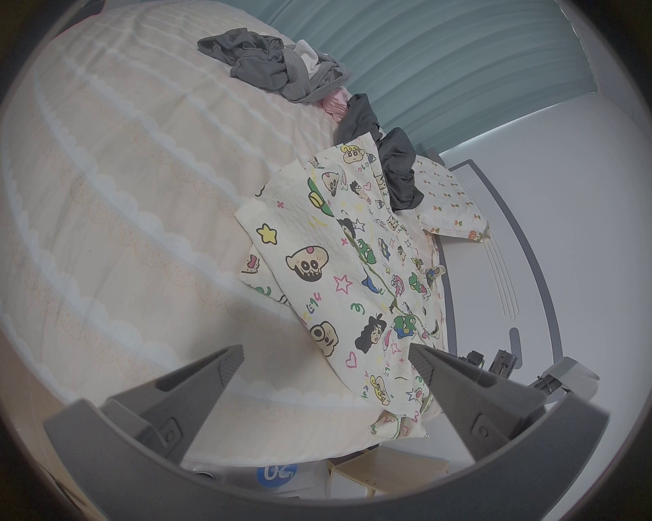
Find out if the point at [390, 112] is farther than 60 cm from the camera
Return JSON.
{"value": true}
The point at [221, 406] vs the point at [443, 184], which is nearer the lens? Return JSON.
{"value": "point at [221, 406]"}
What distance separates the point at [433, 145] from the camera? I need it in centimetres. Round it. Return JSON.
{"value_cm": 126}
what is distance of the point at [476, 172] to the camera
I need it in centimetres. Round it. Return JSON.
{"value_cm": 87}
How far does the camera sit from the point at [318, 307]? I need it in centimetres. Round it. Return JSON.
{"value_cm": 18}
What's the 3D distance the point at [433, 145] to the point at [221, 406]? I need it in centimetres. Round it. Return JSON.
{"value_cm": 194}
